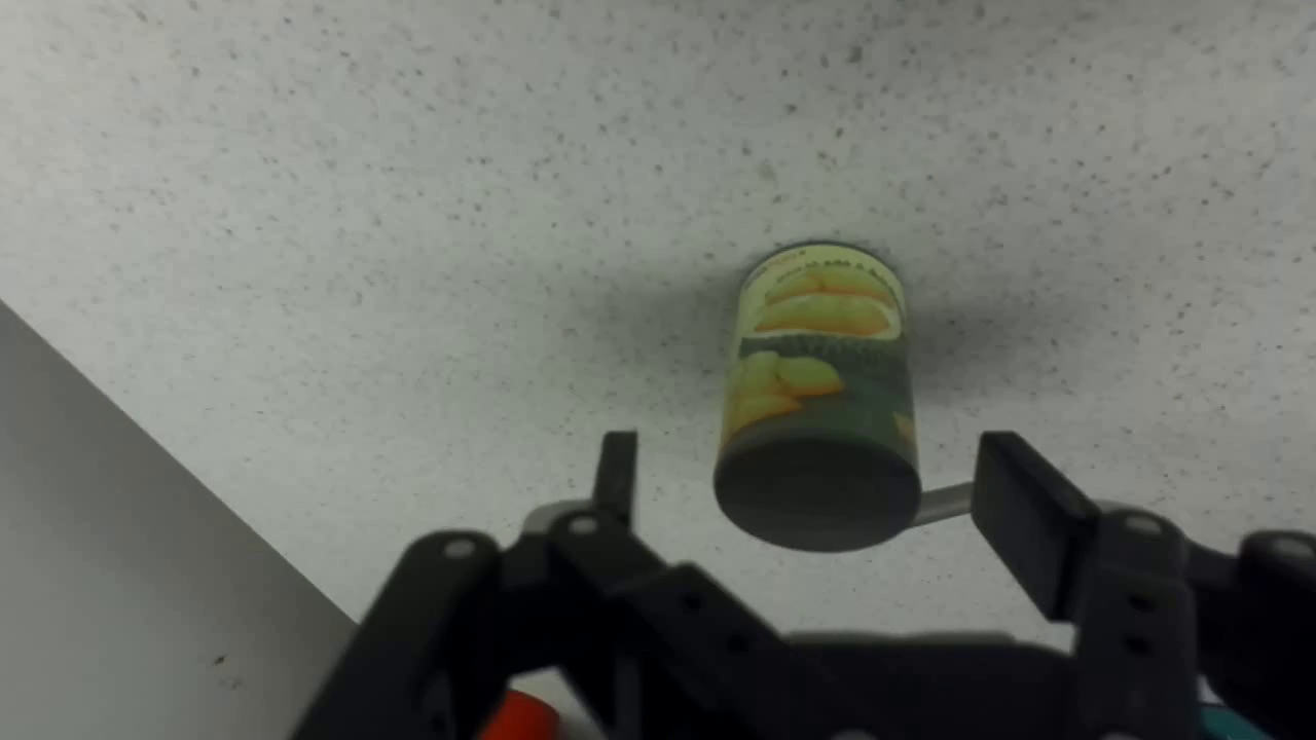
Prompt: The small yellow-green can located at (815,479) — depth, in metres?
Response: Roughly 0.151 metres.

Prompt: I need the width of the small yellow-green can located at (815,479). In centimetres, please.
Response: Roughly 3.9 centimetres.

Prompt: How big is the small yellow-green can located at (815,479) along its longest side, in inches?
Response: Roughly 2.8 inches.

